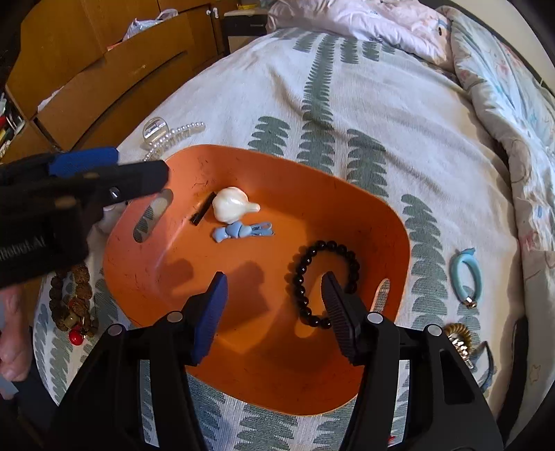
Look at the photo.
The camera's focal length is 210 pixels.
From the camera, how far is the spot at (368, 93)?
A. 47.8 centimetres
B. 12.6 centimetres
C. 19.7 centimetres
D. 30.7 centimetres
D
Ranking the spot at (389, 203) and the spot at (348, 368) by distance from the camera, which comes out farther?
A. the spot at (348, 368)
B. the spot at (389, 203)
B
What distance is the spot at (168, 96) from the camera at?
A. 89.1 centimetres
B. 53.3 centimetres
A
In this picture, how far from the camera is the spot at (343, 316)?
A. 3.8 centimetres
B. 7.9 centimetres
B
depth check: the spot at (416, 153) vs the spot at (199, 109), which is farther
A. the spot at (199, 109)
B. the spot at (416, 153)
A
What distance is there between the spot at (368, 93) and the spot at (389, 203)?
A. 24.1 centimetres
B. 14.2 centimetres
A
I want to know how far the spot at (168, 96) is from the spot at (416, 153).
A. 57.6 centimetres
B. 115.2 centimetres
B
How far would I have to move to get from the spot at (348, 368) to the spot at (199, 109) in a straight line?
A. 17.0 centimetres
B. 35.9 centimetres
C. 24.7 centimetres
B
